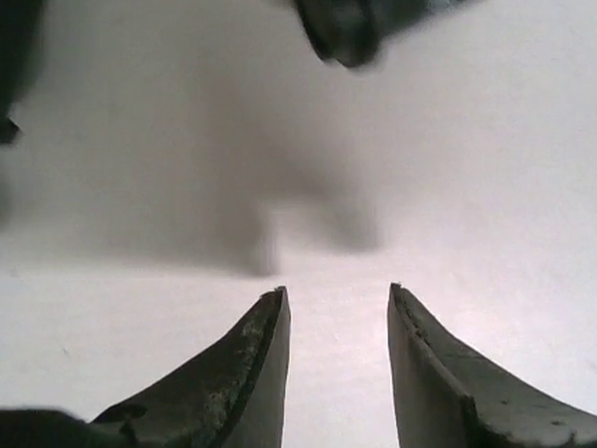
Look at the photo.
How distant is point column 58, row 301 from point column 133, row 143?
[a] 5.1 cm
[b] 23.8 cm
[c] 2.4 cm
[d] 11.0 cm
[a]

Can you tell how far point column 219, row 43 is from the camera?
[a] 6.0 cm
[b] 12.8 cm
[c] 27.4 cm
[b]

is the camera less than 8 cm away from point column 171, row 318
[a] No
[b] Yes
[a]

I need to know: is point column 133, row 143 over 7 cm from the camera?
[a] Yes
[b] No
[a]

